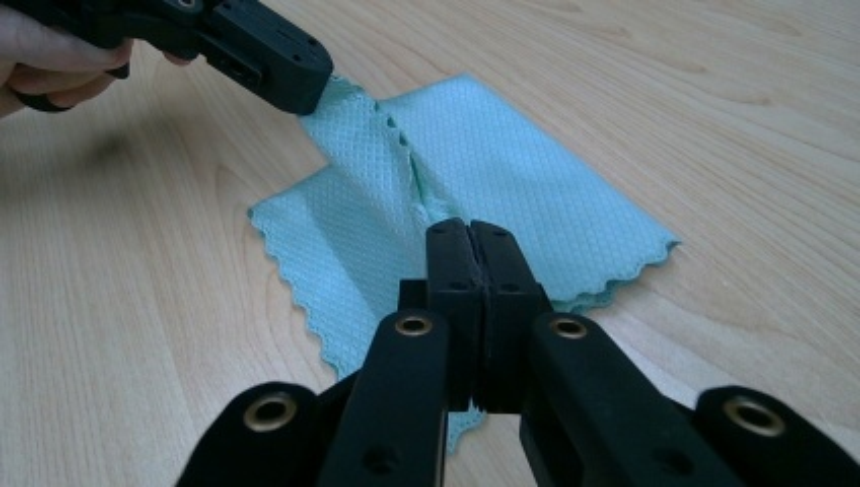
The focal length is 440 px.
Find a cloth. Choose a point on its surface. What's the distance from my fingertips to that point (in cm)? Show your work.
Where the fingertips would meet: pixel (464, 269), depth ≈ 11.2 cm
Cloth: pixel (508, 173), depth ≈ 19.3 cm
Ahead = object depth − fingertip depth = 19.3 − 11.2 = 8.1 cm
Right of the fingertips ≈ 2.6 cm
Down from the fingertips ≈ -3.7 cm
Distance = √(ahead² + right² + down²) = √(8.1² + 2.6² + (-3.7)²) = 9.3 cm
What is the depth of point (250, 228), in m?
0.195
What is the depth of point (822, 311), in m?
0.144
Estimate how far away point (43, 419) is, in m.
0.155
